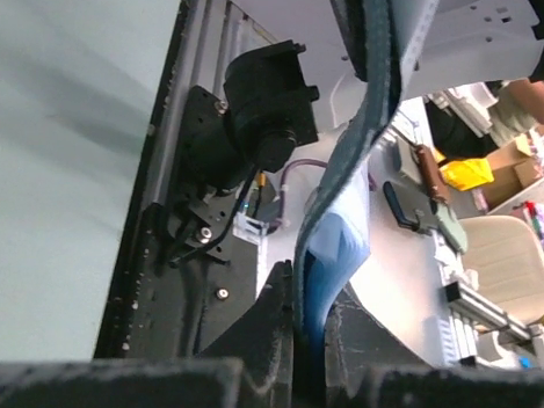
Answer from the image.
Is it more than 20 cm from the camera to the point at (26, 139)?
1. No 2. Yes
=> 2.
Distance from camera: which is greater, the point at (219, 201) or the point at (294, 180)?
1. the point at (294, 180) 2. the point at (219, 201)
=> 1.
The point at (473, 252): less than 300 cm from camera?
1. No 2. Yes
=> 2.
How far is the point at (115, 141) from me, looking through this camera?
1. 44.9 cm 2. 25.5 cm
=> 1.
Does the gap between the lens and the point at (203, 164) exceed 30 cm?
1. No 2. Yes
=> 2.
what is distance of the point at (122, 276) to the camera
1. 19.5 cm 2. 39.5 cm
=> 2.
